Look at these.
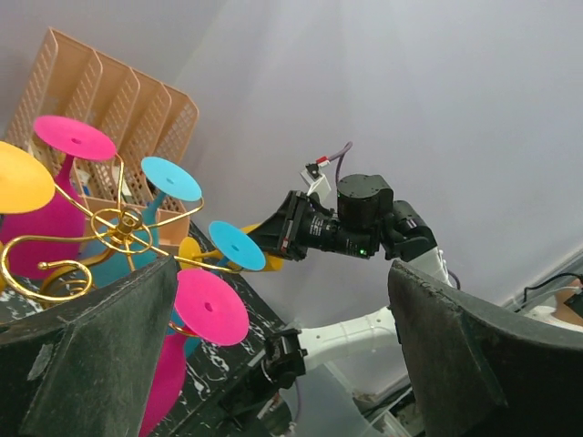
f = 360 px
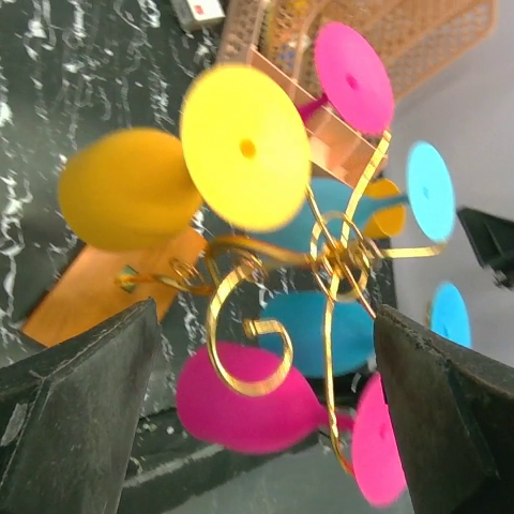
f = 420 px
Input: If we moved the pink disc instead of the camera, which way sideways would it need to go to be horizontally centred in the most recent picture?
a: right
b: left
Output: b: left
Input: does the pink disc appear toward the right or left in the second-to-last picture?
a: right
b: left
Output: b: left
